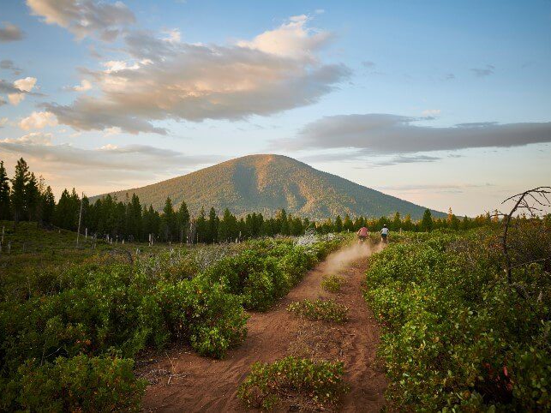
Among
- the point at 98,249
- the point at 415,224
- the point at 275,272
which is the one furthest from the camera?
the point at 415,224

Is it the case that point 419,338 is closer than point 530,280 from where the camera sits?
Yes

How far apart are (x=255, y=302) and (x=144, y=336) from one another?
4477mm

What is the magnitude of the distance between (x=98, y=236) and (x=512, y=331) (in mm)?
78747

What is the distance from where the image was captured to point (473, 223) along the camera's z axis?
54.5 meters

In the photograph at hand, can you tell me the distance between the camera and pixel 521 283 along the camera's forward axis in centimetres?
562

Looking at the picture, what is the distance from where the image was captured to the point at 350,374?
6.68 meters

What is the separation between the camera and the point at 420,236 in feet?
101

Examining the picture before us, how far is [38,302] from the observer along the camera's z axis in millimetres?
7561

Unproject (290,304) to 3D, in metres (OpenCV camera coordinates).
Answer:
(0.49, 3.13, 10.28)

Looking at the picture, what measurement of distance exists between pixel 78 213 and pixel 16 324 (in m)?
74.0

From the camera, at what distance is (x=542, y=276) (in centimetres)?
687

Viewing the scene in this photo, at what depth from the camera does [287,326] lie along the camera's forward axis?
9.36 meters

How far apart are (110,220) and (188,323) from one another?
67.2 metres

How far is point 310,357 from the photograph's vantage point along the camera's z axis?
24.0 ft

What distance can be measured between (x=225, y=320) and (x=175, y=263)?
7.75m

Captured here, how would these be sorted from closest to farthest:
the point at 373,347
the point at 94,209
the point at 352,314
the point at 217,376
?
the point at 217,376 < the point at 373,347 < the point at 352,314 < the point at 94,209

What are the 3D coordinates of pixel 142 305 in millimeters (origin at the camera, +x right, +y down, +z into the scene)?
(-3235, 2417, 7859)

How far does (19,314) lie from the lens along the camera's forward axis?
21.3 feet

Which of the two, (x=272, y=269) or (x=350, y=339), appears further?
(x=272, y=269)

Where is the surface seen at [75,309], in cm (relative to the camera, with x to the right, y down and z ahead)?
(-451, 234, 729)

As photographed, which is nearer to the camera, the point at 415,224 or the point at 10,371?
the point at 10,371

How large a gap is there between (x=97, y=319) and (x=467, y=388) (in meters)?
7.39
